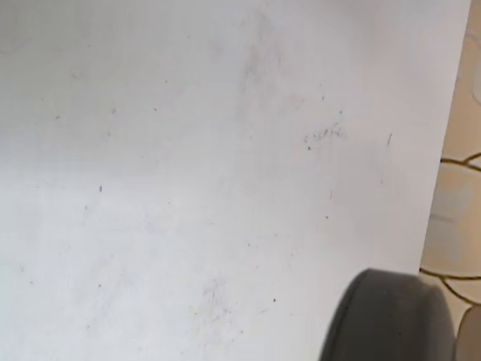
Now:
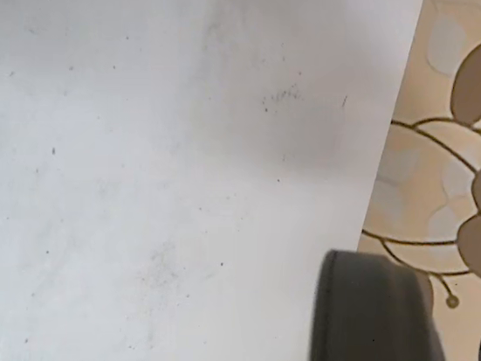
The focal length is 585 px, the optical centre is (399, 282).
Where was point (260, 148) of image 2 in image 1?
[306, 185]
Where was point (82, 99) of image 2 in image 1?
[126, 139]
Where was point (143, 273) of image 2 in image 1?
[195, 307]
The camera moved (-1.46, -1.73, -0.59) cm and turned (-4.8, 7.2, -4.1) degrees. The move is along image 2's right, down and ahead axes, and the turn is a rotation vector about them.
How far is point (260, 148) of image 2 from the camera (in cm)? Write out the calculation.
Same point in image 1: (306, 185)
Lens distortion: small, but non-square pixels can throw off triangulation
Depth ≈ 38.4 cm
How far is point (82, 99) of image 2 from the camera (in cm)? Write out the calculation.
Same point in image 1: (126, 139)
Lens distortion: small, but non-square pixels can throw off triangulation
Depth ≈ 22.9 cm
